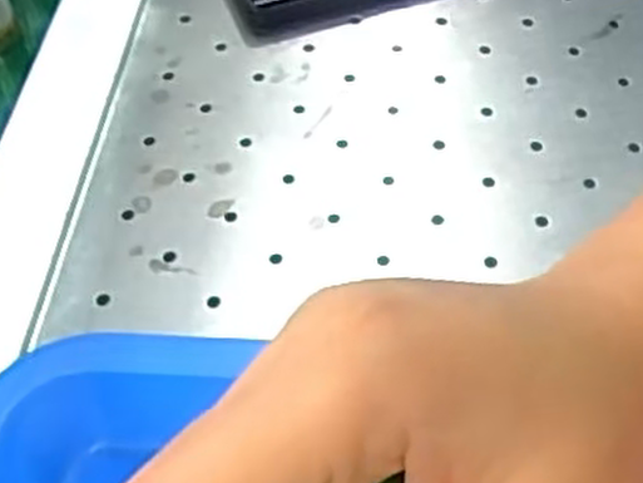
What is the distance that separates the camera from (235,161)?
1.324 feet

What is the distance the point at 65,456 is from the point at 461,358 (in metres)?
0.20

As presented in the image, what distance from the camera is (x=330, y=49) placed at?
44.3 cm

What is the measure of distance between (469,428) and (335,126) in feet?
0.88

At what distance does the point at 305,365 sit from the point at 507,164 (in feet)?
0.83

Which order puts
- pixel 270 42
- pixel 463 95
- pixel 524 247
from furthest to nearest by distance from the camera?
pixel 270 42, pixel 463 95, pixel 524 247

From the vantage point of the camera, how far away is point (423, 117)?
404 mm

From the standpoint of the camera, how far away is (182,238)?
1.248ft

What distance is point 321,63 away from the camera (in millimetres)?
435

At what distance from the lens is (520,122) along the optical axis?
40.0 centimetres

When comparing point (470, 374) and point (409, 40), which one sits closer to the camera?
point (470, 374)

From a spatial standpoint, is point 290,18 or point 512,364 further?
point 290,18

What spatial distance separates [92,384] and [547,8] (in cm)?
26.7

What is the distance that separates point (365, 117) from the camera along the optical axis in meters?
0.41

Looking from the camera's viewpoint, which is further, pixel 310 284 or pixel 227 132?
pixel 227 132

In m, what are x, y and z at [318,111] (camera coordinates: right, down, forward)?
(-0.001, -0.054, 0.415)

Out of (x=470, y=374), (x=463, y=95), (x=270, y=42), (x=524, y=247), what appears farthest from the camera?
(x=270, y=42)

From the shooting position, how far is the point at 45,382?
1.009ft

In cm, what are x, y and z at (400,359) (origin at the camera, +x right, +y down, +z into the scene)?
(1.2, 1.8, 15.0)

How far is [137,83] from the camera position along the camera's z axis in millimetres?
438

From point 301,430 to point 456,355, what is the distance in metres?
0.03

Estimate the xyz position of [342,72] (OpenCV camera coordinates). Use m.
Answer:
(0.009, -0.074, 0.431)

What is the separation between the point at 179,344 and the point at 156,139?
0.422 ft
